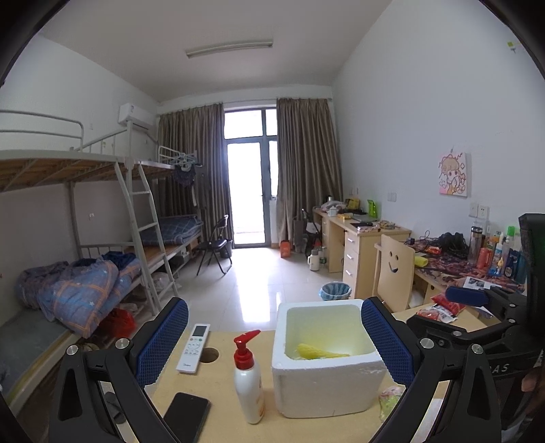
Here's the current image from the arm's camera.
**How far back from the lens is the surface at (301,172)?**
approximately 11 feet

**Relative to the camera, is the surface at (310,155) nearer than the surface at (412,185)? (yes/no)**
no

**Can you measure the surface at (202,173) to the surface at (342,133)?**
approximately 8 feet

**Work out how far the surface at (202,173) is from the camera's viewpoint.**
approximately 11 feet

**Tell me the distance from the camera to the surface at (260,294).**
approximately 7 feet

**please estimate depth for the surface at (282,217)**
approximately 12 feet

